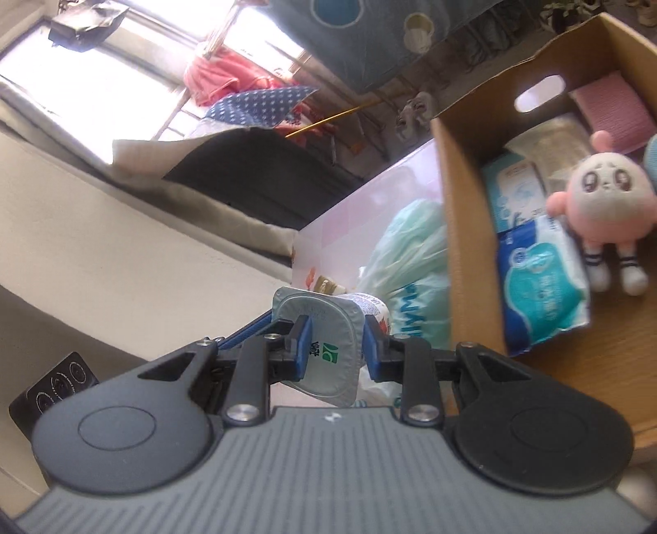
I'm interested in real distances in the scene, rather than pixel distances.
### If I drew a straight line from the spot at pixel (438,466) to the spot at pixel (319,241), how long would it be? A rough figure will do.
703 mm

### How far is the spot at pixel (248,286) from where the picture was taken? A rough figure will do.
714 mm

### What's the range from the camera to the spot at pixel (438,466)? A rough figure will do.
41 mm

### Depth comparison between the spot at pixel (328,143) and the spot at pixel (396,153): which is farther?
the spot at pixel (328,143)

### What's the straight distance from the spot at pixel (376,42) over to the spot at pixel (396,153)? A rough figure will do.
541 mm

### Check whether the spot at pixel (125,219) lies at a greater depth than the spot at pixel (376,42). Yes or no?
no

### Where along the depth axis is the spot at pixel (319,241), counting from the camera? A rough figure will do.
740 mm

### How far from the spot at pixel (248,286) is the spot at pixel (328,143)? A rough figure will do.
1141 mm

